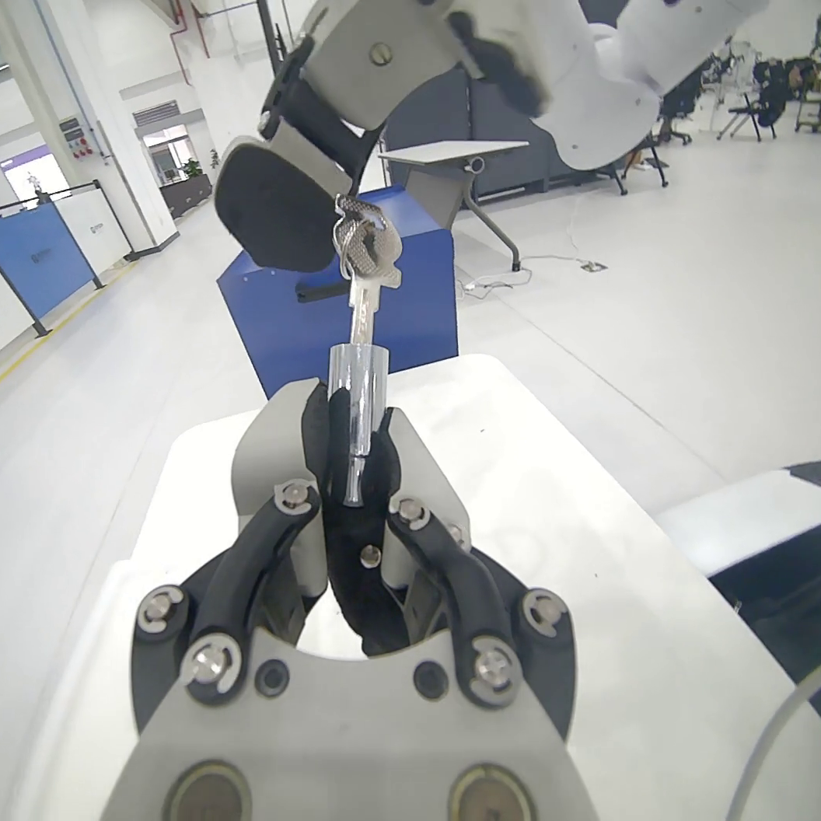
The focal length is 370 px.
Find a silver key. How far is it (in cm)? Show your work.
Position in the image: (368, 243)
Opposite edges: (341, 271), (394, 263)
Size in pixels = √((394 − 341)² + (271 − 263)²) = 54 px
True size ≈ 1.8 cm
Depth = focal length × true size ÷ size in pixels = 370 × 1.8 ÷ 54 = 12.3 cm
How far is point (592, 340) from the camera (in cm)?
170.9
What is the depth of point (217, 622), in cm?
6.5
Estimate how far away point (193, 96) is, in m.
5.533
